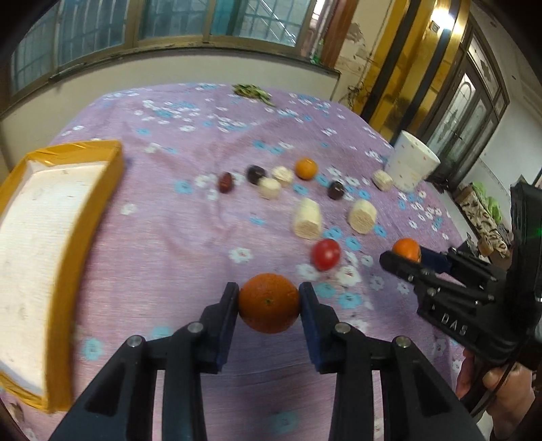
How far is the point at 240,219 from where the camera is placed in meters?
0.218

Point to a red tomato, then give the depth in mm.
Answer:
(326, 254), 188 mm

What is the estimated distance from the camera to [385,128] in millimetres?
1125

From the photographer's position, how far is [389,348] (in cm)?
6.5

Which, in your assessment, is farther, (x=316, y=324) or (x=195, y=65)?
(x=195, y=65)

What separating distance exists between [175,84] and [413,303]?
0.770 m

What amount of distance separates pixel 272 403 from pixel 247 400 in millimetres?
19

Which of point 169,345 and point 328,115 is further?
point 328,115

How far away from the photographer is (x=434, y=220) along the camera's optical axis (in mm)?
333

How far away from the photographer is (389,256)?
0.154 m

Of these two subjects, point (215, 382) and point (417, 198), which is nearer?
point (215, 382)

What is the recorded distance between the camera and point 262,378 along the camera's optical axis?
13.0 centimetres

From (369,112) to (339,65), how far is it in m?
0.406

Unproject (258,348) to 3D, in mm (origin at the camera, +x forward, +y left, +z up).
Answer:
(145, 7, -89)

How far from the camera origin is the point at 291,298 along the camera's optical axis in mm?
104

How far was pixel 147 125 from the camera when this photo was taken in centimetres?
30.5

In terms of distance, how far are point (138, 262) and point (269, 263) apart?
0.124 m

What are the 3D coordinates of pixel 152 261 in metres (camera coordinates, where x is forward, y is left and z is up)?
(0.167, 0.105, -0.025)

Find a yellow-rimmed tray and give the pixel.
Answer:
[84,217]
